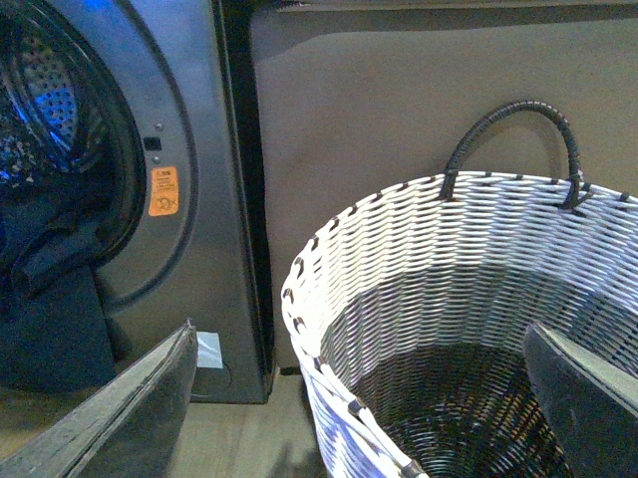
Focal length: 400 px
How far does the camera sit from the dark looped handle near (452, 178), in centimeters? 42 cm
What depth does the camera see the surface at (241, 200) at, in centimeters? 47 cm
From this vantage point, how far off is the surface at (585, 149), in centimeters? 42 cm
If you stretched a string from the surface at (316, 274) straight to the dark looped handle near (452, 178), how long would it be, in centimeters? 19 cm
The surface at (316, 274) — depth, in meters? 0.32 m
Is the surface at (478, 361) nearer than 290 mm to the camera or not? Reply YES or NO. NO
